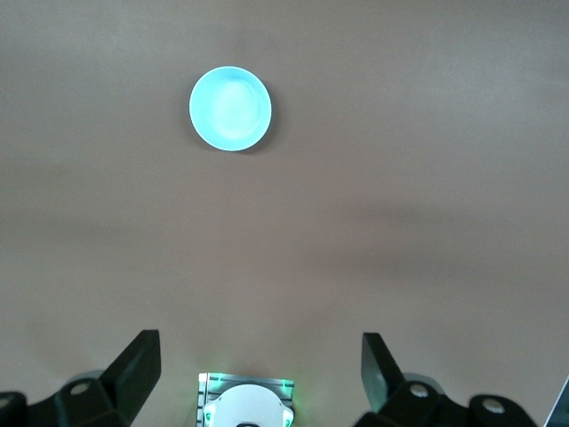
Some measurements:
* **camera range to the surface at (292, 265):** 61 centimetres.
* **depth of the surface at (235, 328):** 65 centimetres.
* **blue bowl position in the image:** (230, 109)
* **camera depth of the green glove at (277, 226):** Not in view.
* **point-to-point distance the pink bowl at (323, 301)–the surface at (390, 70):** Not in frame.
